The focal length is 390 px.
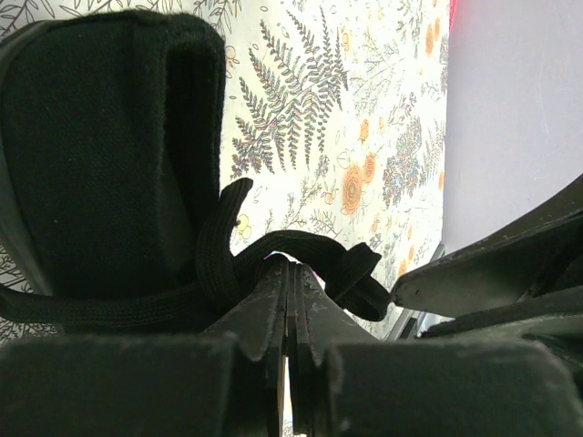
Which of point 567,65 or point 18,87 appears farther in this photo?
point 567,65

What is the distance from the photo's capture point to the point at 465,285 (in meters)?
0.154

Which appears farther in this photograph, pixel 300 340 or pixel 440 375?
pixel 300 340

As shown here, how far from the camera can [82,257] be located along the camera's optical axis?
0.337 feet

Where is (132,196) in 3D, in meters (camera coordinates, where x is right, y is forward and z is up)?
(-0.039, 0.096, 0.005)

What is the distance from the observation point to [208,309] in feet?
0.360

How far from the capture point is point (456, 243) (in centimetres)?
73.5

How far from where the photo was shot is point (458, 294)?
0.156 m

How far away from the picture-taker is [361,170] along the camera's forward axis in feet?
1.200

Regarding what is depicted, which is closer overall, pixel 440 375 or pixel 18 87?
pixel 440 375

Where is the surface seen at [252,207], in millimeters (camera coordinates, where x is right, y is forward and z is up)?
(-23, 233, 7)

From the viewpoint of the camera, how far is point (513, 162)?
62.8 cm

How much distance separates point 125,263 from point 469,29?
65.1cm

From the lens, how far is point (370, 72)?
0.354 m

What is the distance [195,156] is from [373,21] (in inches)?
11.72

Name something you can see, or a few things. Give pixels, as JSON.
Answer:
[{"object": "thin black lace", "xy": [110, 308]}]

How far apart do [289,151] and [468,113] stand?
19.35 inches

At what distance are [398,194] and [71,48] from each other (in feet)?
1.373
